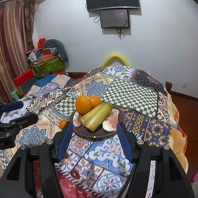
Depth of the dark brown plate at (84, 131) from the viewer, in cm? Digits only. 28.1
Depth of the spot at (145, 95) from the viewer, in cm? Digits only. 41.6
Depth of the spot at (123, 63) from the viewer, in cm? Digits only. 132.9
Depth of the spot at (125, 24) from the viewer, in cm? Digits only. 90.4
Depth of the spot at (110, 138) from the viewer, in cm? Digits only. 26.0
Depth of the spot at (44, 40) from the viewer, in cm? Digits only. 141.3
